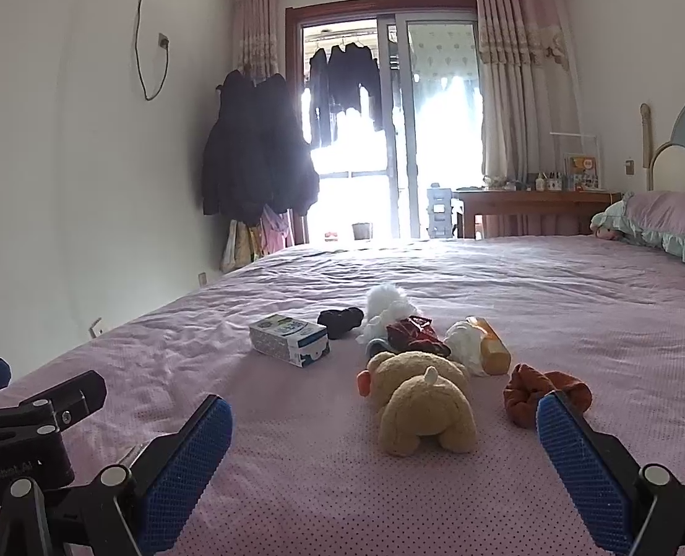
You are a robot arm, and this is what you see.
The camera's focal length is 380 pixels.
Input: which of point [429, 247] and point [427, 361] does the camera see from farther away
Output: Point [429, 247]
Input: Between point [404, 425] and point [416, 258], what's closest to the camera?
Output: Point [404, 425]
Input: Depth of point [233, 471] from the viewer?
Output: 267 mm
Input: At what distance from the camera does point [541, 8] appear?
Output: 2062 mm
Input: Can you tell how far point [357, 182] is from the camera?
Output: 3016 mm
